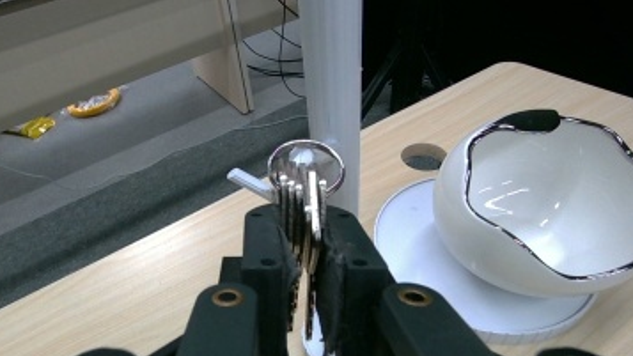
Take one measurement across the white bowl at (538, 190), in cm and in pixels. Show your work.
Physical span ≈ 12.2 cm
Edges: (537, 110), (537, 294)
Span in pixels = 294 - 110 = 184 px
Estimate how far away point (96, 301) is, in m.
0.352
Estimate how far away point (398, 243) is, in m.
0.328
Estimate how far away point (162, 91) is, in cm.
200.7
